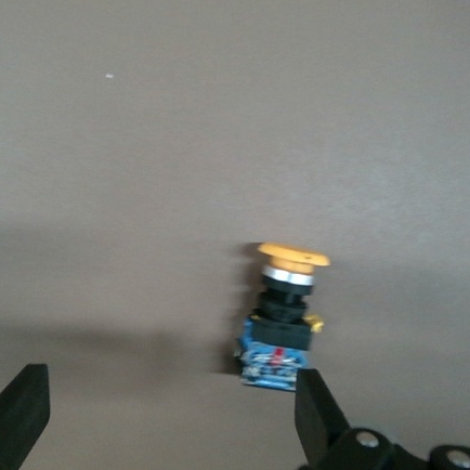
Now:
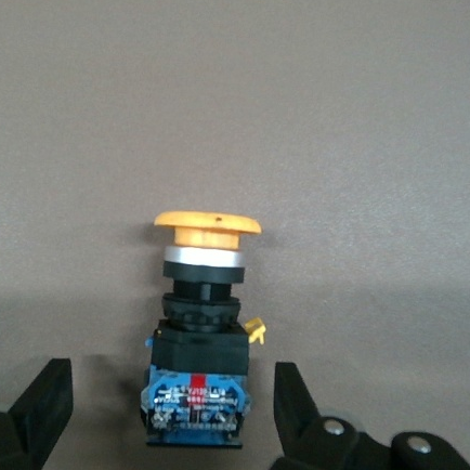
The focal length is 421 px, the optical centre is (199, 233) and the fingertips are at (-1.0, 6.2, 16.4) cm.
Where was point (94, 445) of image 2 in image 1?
[200, 383]
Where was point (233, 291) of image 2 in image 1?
[304, 298]
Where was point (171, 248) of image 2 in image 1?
[268, 267]
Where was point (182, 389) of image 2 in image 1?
[269, 355]
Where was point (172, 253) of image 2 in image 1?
[269, 271]
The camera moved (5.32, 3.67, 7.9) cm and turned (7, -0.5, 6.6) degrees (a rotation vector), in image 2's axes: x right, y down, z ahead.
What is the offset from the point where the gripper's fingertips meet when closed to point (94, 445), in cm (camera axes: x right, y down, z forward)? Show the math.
Same point in image 1: (200, 383)
Lens distortion: small
Without the rotation = (200, 383) rotated by (-7, 0.5, -6.6) degrees = (225, 442)
Shift in x = 225 - 94 = 131 px
Pixels from centre = 225 - 199 = 26 px
Depth = (focal length × move right - pixels from centre × move ahead) / shift = (421 × 5.32 - 26 × 7.9) / 131 = (2239.72 - 205.4) / 131 = 2034.32 / 131 = 15.5 cm
Right of the camera = (x - centre x) × depth / focal length = (94 - 199) × 15.5 / 421 = -3.9 cm
Down from the camera = (y - centre y) × depth / focal length = (445 - 233) × 15.5 / 421 = 7.8 cm
Offset = (right, down, depth) - fingertips = (-3.9, 7.8, 15.5) - (-1.0, 6.2, 16.4) = (-2.9, 1.6, -0.9) cm
Is that point where the fingertips would close? maybe
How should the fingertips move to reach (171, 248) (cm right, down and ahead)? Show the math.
Same point in image 1: (268, 267)
Lens distortion: small
Without the rotation = (268, 267) rotated by (-7, 0.5, -6.6) degrees = (279, 311)
Shift in x = 279 - 171 = 108 px
Pixels from centre = 279 - 199 = 80 px
Depth = (focal length × move right - pixels from centre × move ahead) / shift = (421 × 5.32 - 80 × 7.9) / 108 = (2239.72 - 632) / 108 = 1607.72 / 108 = 14.9 cm
Right of the camera = (x - centre x) × depth / focal length = (171 - 199) × 14.9 / 421 = -1.0 cm
Down from the camera = (y - centre y) × depth / focal length = (248 - 233) × 14.9 / 421 = 0.5 cm
Offset = (right, down, depth) - fingertips = (-1.0, 0.5, 14.9) - (-1.0, 6.2, 16.4) = (0.0, -5.7, -1.5) cm
Is that point where the fingertips would close? no
